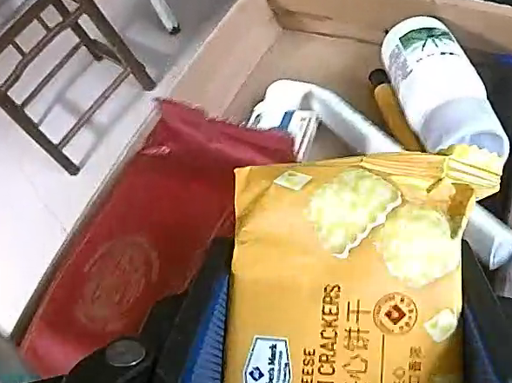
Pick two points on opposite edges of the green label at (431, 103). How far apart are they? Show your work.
True span ≈ 3.4 cm
Endpoints: (404, 117), (482, 80)
Span in the image = √((482 − 404)² + (117 − 80)²) = 86 px
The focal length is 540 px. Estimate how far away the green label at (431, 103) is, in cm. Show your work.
Depth = focal length × true span / span in the image = 540 × 3.4 / 86 = 21.3 cm
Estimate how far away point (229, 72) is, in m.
0.277
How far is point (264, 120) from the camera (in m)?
0.234
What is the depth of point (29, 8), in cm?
124.9
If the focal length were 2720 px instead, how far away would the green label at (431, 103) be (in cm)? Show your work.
Depth = focal length × true span / span in the image = 2720 × 3.4 / 86 = 107.5 cm
